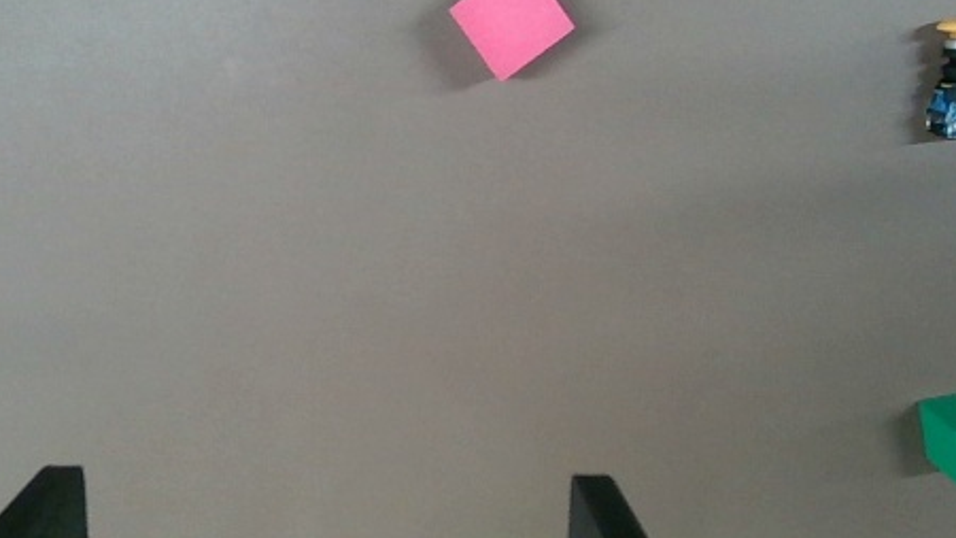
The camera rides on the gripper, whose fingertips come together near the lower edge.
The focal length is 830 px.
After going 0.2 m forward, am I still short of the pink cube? yes
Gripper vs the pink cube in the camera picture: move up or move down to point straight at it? up
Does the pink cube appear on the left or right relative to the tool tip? right
